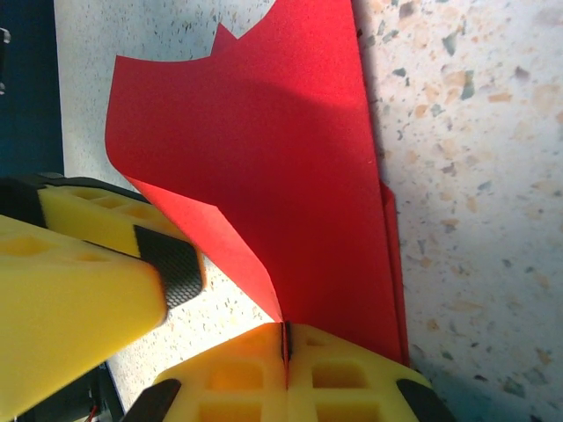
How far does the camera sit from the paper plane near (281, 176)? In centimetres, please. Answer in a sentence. Seen from the camera, the paper plane near (281, 176) lies at a depth of 9.3 cm.
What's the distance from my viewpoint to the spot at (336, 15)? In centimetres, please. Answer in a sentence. The camera sees the spot at (336, 15) at a depth of 7.7 cm.
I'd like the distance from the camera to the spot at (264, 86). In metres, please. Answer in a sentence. The z-distance from the camera to the spot at (264, 86) is 0.097 m.
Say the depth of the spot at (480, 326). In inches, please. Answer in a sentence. The spot at (480, 326) appears at a camera distance of 2.4 in.
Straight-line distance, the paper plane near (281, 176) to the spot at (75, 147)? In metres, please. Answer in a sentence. The direct distance between the paper plane near (281, 176) and the spot at (75, 147) works out to 0.426 m.
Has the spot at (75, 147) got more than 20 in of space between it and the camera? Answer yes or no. No.
